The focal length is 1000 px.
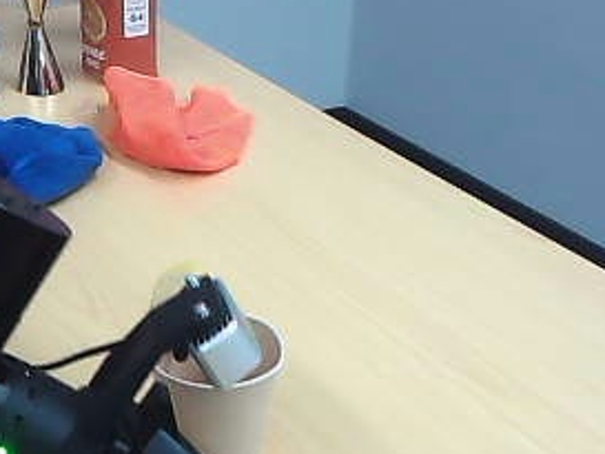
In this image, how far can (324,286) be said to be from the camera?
0.78 m

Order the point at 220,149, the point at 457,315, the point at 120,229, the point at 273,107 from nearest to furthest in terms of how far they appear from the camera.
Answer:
1. the point at 457,315
2. the point at 120,229
3. the point at 220,149
4. the point at 273,107

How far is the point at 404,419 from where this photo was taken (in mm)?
643

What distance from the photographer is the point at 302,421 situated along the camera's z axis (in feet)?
2.08

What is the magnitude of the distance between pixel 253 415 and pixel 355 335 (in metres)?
0.20

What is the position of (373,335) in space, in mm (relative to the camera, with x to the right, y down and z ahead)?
(51, 78, 723)

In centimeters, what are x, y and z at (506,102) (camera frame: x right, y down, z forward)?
(47.5, -28.7, 244.5)

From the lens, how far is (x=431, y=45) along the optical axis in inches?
102.67

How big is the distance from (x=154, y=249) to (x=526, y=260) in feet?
0.99

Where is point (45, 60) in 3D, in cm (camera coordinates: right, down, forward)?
(-27.3, -17.6, 107.4)

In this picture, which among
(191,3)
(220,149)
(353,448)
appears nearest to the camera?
(353,448)

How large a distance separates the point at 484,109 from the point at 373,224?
1709mm

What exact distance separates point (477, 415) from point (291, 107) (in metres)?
0.51

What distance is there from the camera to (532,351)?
0.72 meters

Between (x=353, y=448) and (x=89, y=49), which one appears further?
(x=89, y=49)

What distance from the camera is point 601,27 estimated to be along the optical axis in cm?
215.4

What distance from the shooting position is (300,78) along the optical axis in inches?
110.34

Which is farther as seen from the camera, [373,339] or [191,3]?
[191,3]

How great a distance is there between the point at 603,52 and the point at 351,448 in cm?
172.8

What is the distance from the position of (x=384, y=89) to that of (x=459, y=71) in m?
0.32

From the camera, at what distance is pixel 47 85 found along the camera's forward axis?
1075 mm

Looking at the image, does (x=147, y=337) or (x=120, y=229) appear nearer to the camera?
(x=147, y=337)

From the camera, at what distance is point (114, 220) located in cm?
84.4
